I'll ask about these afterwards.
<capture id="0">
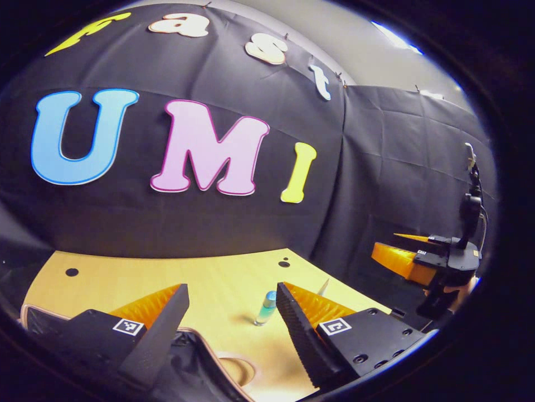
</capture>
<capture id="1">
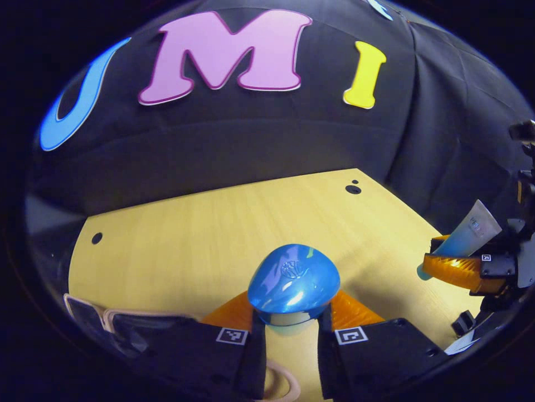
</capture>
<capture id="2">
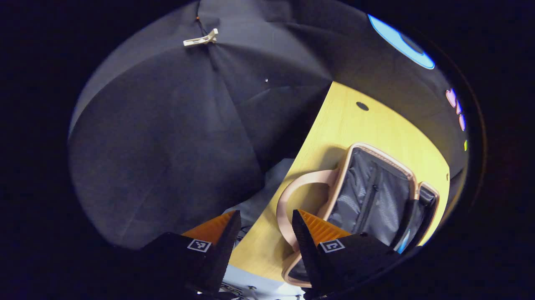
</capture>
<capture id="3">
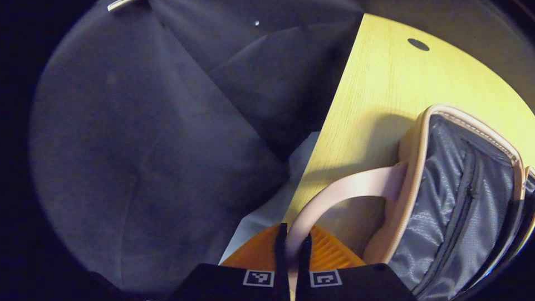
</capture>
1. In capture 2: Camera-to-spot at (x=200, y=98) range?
11.4 inches
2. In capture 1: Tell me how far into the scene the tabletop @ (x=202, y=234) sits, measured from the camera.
15.2 inches
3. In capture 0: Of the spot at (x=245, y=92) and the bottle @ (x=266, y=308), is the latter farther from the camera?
no
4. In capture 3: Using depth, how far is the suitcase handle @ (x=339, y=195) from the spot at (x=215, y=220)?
14.3 inches
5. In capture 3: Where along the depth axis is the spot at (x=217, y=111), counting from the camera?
13.3 inches
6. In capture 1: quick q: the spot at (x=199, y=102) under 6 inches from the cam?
no
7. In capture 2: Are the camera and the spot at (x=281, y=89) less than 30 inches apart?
yes
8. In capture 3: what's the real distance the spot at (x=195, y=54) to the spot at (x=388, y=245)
15.7 inches
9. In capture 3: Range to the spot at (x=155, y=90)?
9.4 inches
